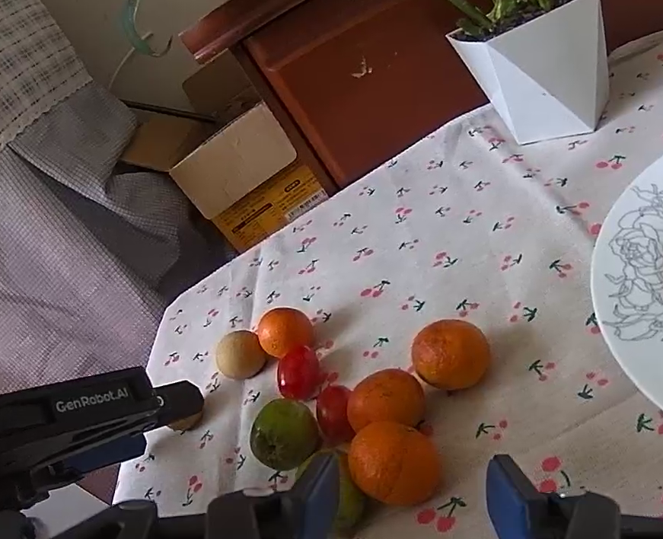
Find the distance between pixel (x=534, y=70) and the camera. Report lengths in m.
0.31
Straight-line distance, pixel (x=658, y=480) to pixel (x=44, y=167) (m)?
0.54
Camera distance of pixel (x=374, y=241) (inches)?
14
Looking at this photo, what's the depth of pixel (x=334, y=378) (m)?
0.28
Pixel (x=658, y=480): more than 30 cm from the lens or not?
No
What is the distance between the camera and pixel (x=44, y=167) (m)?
0.50
